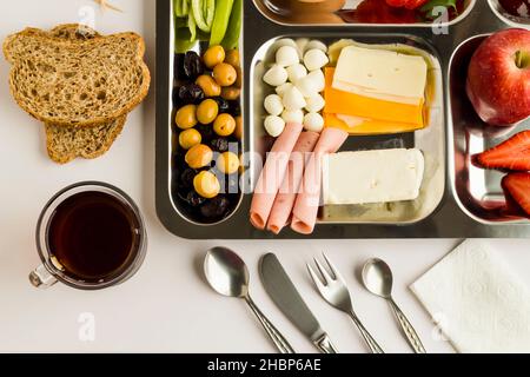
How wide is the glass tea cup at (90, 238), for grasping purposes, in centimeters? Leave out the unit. 8.3
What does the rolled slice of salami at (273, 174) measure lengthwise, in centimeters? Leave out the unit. 8.8
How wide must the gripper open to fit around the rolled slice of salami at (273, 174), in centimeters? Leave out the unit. 1.8
